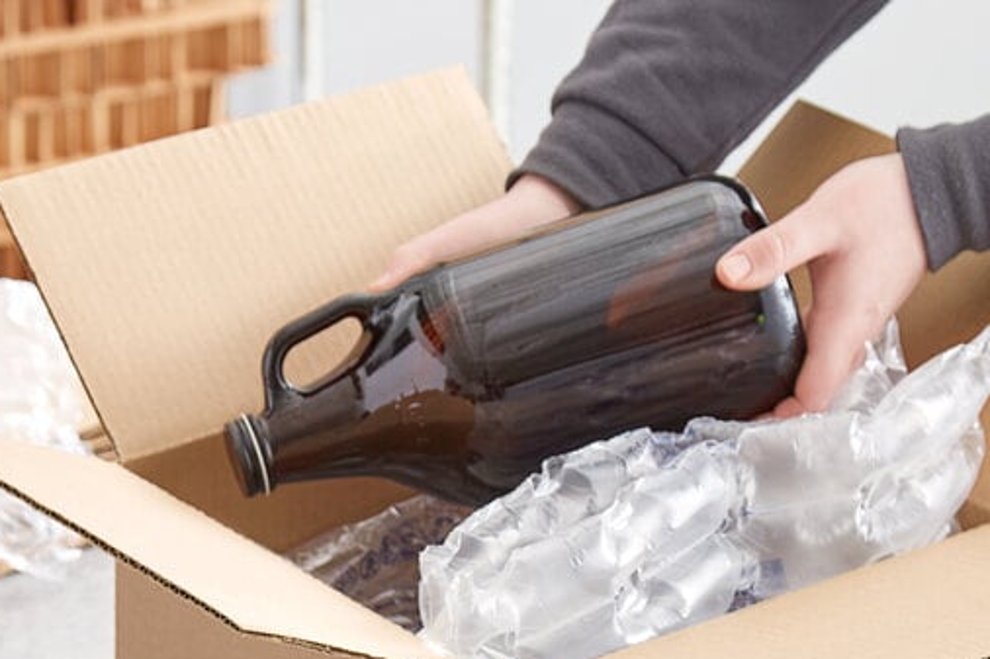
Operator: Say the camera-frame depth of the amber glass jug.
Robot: Approximately 1.60 metres.
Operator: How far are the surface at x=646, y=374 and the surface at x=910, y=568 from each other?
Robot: Approximately 0.16 metres.
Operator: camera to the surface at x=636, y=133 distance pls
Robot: Approximately 1.75 metres.
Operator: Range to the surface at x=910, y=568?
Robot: Approximately 1.53 metres.
